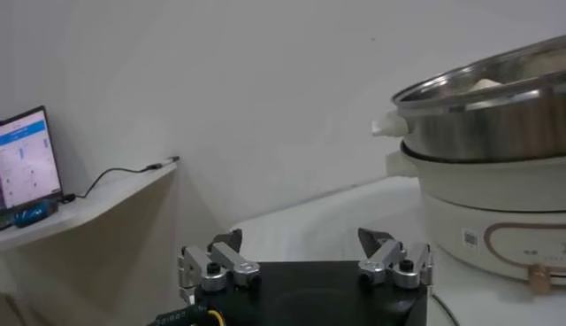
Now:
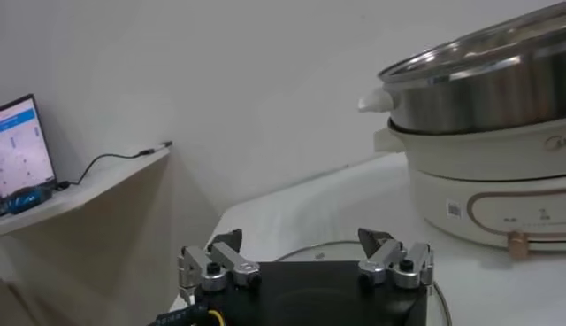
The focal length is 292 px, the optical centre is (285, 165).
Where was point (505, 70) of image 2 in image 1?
[524, 103]
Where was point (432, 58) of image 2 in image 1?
[444, 82]
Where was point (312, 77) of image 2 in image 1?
[322, 96]
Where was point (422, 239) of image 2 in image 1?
[435, 267]
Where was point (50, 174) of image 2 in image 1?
[57, 186]
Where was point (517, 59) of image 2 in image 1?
[537, 93]
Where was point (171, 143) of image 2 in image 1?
[178, 157]
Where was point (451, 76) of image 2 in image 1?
[467, 106]
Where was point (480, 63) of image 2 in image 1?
[498, 95]
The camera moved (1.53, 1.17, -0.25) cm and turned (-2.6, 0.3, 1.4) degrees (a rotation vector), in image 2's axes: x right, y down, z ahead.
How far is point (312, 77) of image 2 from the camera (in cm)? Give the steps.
Same point in image 1: (322, 96)
Lens distortion: small
With the camera's turn undone = (322, 96) rotated by (2.6, -0.3, -1.4) degrees = (319, 81)
Parallax in x = 319 - 312 = 7 px, too small to triangulate
Estimated depth ≈ 68.5 cm
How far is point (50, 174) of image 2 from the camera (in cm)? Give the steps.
Same point in image 1: (57, 186)
Lens distortion: small
With the camera's turn undone = (57, 186) rotated by (2.6, -0.3, -1.4) degrees = (56, 178)
Parallax in x = 56 - 50 = 6 px, too small to triangulate
Estimated depth ≈ 73.6 cm
